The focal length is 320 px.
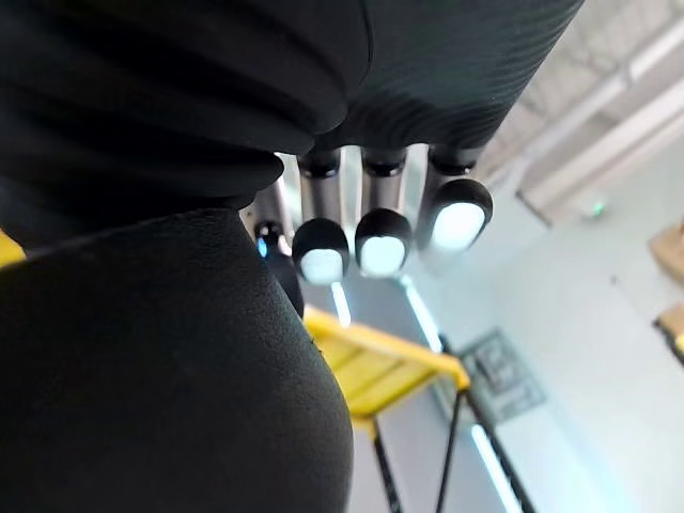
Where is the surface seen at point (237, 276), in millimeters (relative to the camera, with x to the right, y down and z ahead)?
(-18, 1, 62)

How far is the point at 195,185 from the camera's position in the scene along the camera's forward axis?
0.200ft

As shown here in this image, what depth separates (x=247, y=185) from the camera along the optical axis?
68mm

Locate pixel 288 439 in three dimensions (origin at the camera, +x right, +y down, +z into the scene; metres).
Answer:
(-0.008, 0.031, 0.059)

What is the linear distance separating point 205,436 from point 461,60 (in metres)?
0.084

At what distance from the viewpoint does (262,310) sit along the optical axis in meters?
0.063

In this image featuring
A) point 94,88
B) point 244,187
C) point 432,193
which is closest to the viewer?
point 94,88

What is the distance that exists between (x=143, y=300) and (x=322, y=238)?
67 millimetres

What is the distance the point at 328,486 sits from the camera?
0.065m

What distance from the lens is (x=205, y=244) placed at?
0.062 meters

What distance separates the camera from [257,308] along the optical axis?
62mm

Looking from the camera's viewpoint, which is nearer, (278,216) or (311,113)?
(311,113)

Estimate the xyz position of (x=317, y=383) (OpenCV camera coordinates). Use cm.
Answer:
(-0.3, 2.3, 6.6)

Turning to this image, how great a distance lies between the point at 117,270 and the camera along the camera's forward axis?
57 mm

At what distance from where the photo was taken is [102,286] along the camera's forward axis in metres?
0.057

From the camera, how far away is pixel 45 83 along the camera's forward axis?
0.042m

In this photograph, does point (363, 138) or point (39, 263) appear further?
point (363, 138)

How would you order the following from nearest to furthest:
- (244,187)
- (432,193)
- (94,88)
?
1. (94,88)
2. (244,187)
3. (432,193)

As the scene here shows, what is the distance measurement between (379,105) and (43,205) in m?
0.068

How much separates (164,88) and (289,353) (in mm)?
49

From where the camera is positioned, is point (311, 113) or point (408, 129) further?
point (408, 129)

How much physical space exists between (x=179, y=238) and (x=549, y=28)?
0.079m
